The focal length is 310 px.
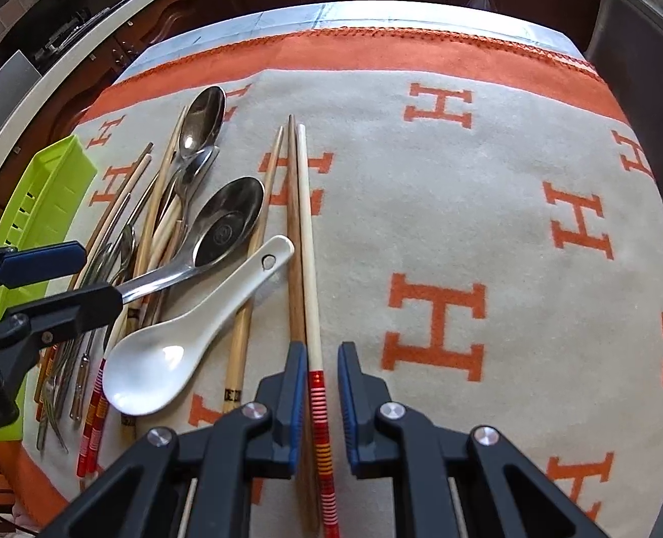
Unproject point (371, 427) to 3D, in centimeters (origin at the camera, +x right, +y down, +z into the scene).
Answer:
(1.1, 4.2, 7.5)

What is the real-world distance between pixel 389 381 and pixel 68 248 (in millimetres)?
179

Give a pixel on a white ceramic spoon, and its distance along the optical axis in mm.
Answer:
(157, 363), 134 mm

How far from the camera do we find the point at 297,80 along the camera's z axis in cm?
21.6

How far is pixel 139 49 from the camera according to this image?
0.463 metres

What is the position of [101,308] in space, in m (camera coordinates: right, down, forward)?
(-0.094, 0.016, 0.101)

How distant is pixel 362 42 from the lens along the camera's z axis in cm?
22.9

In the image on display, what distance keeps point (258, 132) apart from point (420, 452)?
207 millimetres

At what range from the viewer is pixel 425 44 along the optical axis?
217mm

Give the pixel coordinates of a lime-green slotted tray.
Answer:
(45, 206)

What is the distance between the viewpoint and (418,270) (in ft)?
0.466

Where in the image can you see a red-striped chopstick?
[319, 409]

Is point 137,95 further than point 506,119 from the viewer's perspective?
Yes

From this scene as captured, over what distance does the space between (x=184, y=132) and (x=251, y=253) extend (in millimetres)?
121

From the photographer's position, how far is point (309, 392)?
0.405ft

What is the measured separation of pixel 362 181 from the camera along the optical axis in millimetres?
167

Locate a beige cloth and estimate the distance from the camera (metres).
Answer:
[497,185], 0.152 metres

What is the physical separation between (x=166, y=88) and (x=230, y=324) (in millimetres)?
289

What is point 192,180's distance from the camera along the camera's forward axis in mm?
180

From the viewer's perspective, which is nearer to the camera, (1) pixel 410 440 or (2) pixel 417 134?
(1) pixel 410 440

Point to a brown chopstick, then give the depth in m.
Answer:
(294, 237), 0.156 m

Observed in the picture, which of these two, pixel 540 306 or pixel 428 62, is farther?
pixel 428 62
